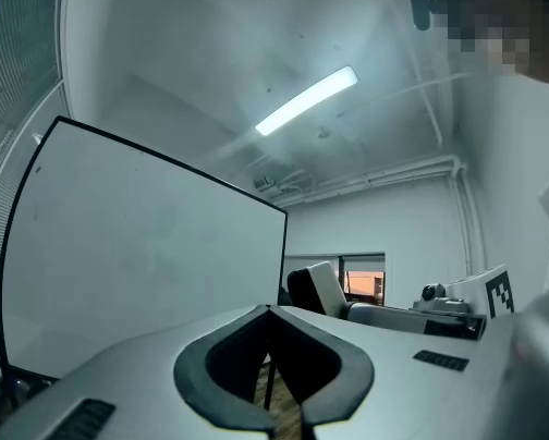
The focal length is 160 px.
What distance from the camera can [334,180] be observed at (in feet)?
8.881

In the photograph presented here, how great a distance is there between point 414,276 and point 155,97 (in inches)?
178.71

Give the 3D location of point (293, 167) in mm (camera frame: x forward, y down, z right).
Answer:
(3213, -1062, 387)

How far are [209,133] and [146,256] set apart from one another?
106.12 inches

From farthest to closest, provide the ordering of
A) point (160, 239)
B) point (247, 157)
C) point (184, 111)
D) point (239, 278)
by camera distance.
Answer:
point (247, 157)
point (184, 111)
point (239, 278)
point (160, 239)

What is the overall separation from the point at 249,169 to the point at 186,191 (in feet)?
9.016

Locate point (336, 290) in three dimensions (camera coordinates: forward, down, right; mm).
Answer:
(125, 58, 51)

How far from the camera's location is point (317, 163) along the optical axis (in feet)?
9.910

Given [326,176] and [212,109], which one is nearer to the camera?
[212,109]

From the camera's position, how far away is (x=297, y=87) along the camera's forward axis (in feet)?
6.349

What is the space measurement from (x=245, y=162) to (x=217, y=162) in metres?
0.616

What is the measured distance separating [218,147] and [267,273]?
2.571 m

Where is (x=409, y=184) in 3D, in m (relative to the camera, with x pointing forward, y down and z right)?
(2.151, -0.554, 2.089)

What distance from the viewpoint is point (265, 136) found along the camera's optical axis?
2670 millimetres

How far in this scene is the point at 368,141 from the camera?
2.315 m

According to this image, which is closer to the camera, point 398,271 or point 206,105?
point 398,271

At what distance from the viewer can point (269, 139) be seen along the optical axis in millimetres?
2700

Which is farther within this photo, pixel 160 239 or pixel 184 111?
pixel 184 111

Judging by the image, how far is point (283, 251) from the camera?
94.7 centimetres

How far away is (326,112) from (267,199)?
2.188 meters

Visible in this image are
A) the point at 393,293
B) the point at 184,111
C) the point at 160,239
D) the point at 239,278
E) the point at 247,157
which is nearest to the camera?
the point at 160,239

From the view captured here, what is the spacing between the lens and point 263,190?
138.91 inches

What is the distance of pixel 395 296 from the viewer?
1.858 metres
